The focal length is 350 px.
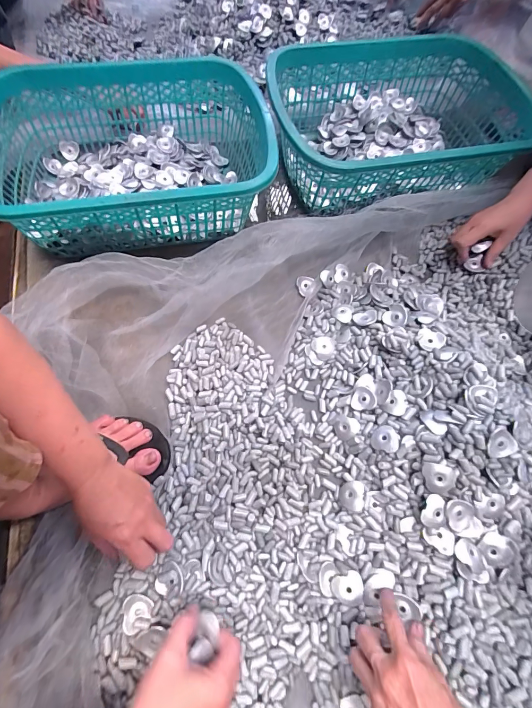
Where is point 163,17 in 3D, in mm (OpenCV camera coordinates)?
(-292, -957, 909)

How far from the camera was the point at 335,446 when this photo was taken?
512 mm

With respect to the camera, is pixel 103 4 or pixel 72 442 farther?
pixel 103 4

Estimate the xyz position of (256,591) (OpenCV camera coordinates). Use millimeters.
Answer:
(-13, 281, 440)

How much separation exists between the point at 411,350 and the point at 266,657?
0.411 meters

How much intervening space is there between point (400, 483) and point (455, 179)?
0.537 metres

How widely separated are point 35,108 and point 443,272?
79.3 cm

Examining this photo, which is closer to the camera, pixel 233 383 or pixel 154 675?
pixel 154 675

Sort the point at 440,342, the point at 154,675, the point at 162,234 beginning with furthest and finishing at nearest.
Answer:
1. the point at 162,234
2. the point at 440,342
3. the point at 154,675

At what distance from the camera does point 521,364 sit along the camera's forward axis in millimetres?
577

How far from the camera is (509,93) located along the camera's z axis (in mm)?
627

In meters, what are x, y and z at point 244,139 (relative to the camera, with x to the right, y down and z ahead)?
(-0.043, -0.416, 0.645)

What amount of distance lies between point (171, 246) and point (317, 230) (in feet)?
0.868

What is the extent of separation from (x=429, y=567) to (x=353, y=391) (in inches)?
8.74

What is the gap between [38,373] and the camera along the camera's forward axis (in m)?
0.340

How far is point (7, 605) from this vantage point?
41.0cm

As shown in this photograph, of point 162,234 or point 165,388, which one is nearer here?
point 165,388

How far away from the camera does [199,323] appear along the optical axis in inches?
21.86

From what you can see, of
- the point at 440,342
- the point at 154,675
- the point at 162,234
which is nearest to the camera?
the point at 154,675

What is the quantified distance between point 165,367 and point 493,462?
443mm

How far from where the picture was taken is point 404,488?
0.461 metres

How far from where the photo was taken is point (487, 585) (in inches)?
16.91

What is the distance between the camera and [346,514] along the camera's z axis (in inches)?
18.49
